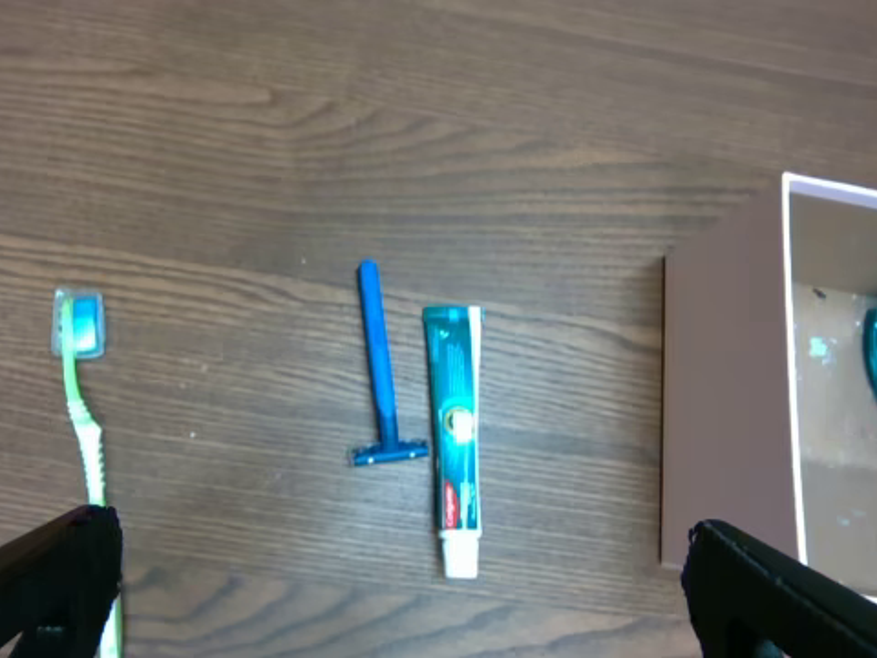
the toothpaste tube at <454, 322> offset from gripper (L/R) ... 3 centimeters right
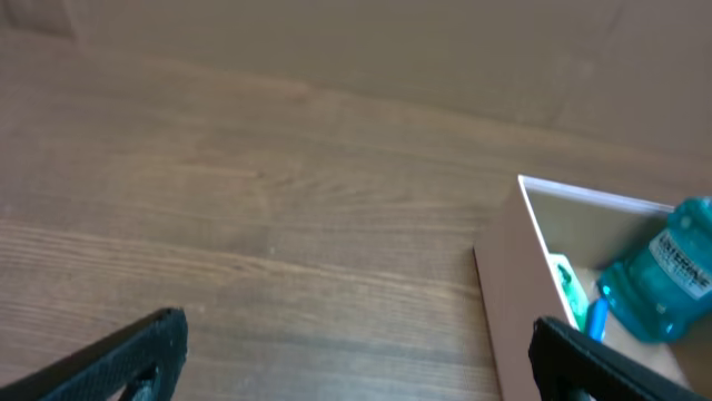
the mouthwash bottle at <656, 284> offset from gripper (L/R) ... 28 centimeters right
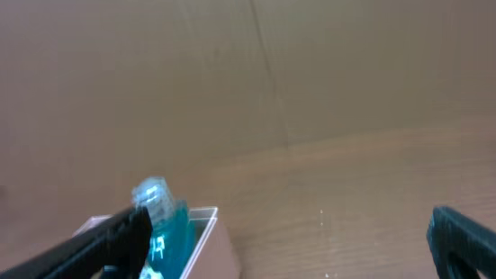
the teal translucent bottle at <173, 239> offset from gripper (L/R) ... 11 centimeters left
